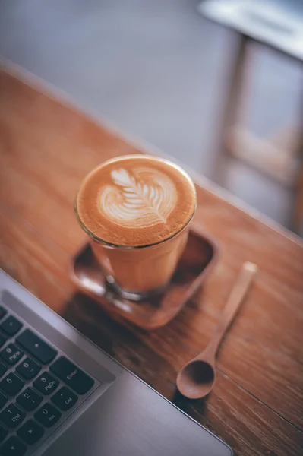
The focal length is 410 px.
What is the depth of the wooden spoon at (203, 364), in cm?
46.4
